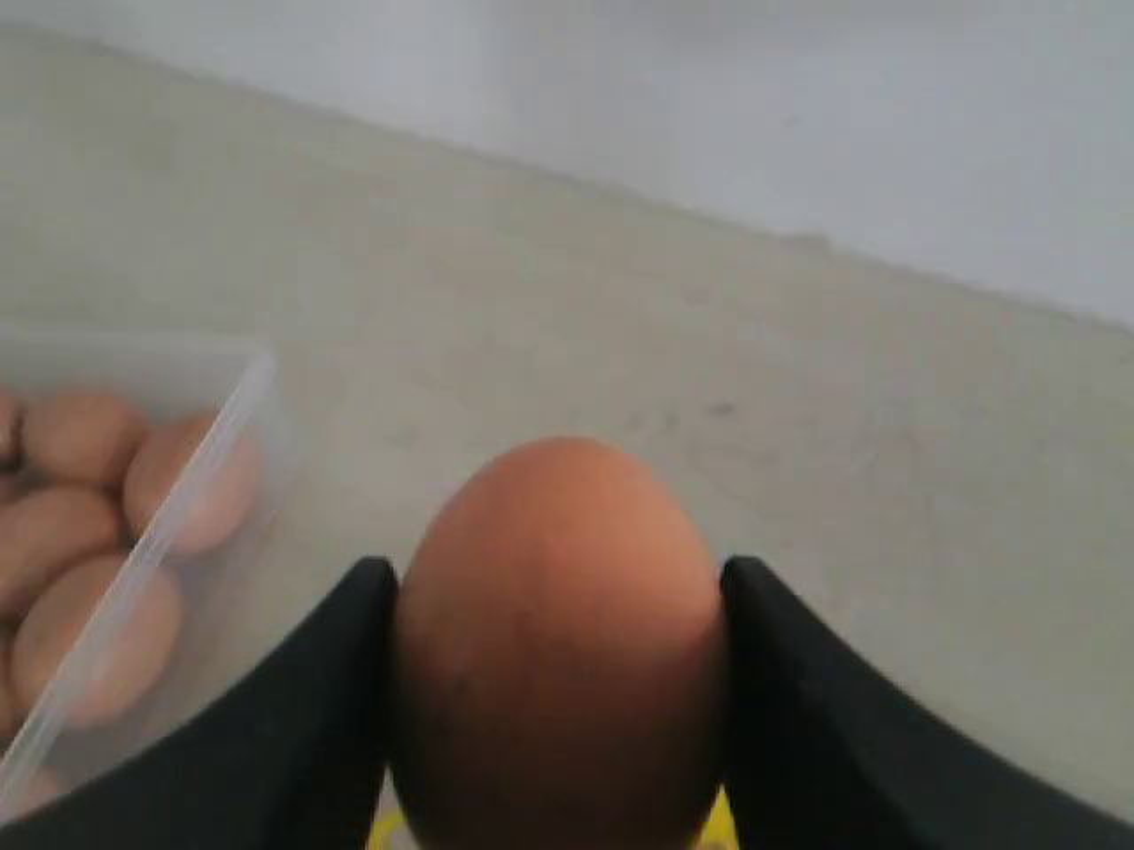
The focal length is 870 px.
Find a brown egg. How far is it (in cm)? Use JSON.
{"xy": [560, 680], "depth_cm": 9.0}
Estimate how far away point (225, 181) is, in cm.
54.3
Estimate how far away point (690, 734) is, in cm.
9.4
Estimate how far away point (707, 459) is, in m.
0.34
